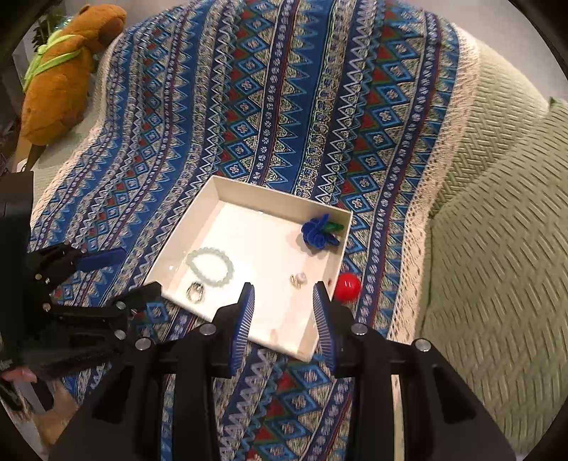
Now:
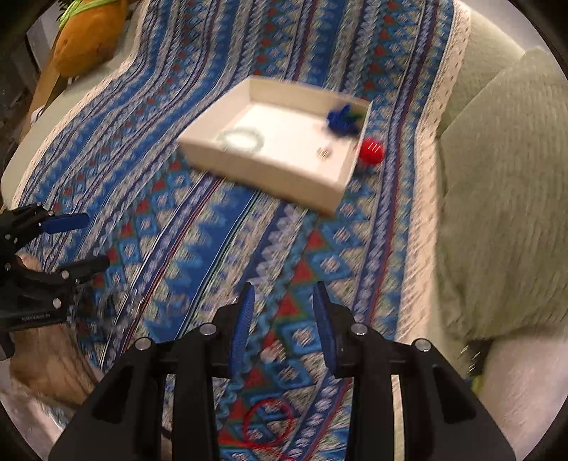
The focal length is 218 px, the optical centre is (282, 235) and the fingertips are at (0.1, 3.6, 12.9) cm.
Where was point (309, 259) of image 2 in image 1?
[280, 398]
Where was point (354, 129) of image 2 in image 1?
[332, 243]
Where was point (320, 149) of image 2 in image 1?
[294, 276]
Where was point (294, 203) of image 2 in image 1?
[265, 348]
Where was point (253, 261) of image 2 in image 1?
[232, 401]
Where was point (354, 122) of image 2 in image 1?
[333, 235]
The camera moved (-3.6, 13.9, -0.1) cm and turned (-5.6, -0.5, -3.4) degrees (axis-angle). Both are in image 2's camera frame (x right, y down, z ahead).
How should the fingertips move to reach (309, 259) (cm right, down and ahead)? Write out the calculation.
Match in image 1: (280, 398)
Lens distortion: too large to triangulate
Estimated depth ≈ 20.9 cm
Right of the camera = (x − centre x) × depth / focal length = (309 − 282) × 20.9 / 218 = 2.6 cm
Down from the camera = (y − centre y) × depth / focal length = (259 − 235) × 20.9 / 218 = 2.3 cm
From the fingertips = (right, down, depth) − fingertips = (2.6, 2.3, 20.9) − (0.1, 3.6, 12.9) = (2.5, -1.3, 8.0) cm
Between the fingers? no
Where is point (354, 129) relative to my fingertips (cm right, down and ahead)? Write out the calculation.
Match in image 1: (332, 243)
Lens distortion: too large to triangulate
Estimated depth ≈ 27.4 cm
Right of the camera ≈ 10.3 cm
Down from the camera ≈ -15.2 cm
From the fingertips = (right, down, depth) − fingertips = (10.3, -15.2, 27.4) − (0.1, 3.6, 12.9) = (10.2, -18.8, 14.5) cm
Between the fingers? no
